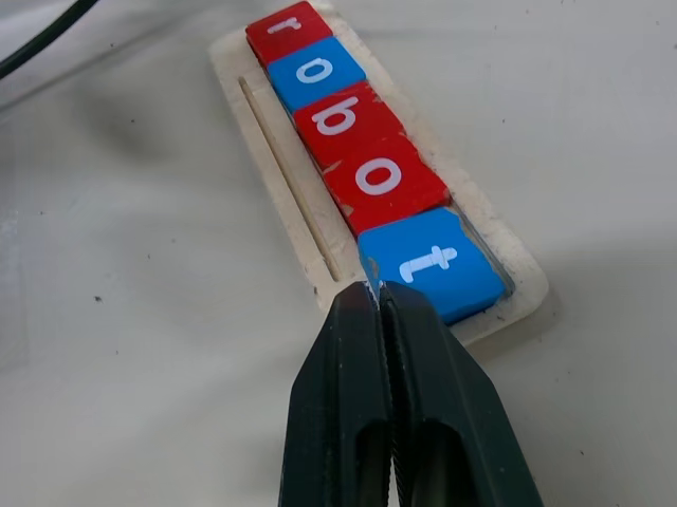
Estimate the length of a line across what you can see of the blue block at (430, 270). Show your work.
Real size ≈ 3.3 cm
Endpoints: (408, 218), (453, 321)
Size in the image = sqrt((453 - 408)^2 + (321 - 218)^2) = 112 px
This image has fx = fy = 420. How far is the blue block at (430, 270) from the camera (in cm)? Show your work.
Distance = focal length * real size / size in the image = 420 * 3.3 / 112 = 12.4 cm
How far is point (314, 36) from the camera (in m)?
0.179
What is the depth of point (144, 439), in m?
0.116
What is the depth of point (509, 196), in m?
0.133
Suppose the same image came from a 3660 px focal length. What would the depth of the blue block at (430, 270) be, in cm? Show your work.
Distance = focal length * real size / size in the image = 3660 * 3.3 / 112 = 107.8 cm
